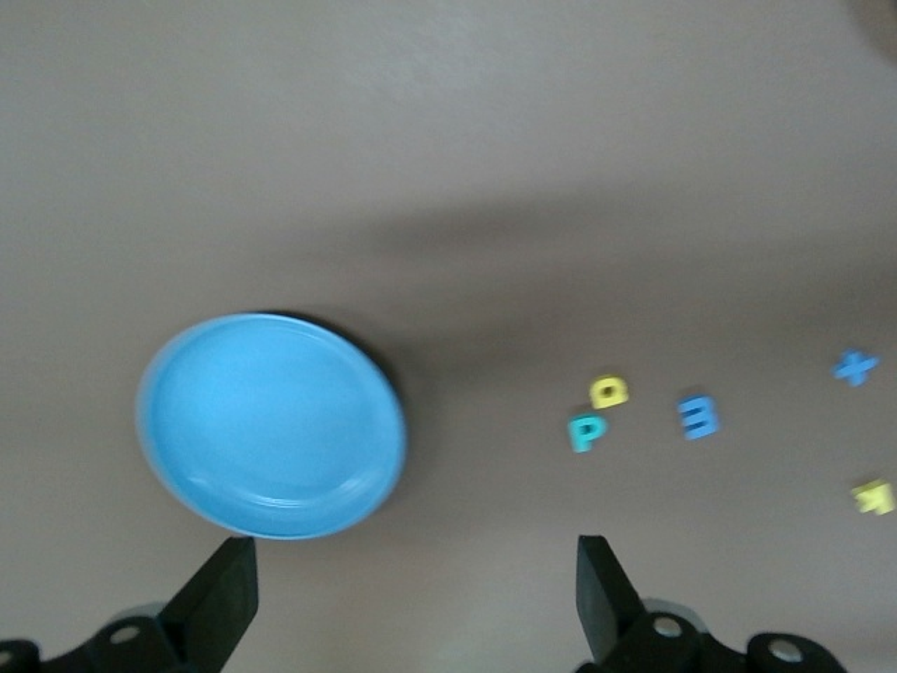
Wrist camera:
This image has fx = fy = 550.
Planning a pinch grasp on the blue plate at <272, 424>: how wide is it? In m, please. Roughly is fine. 0.20 metres
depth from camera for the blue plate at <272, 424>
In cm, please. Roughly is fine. 43 centimetres
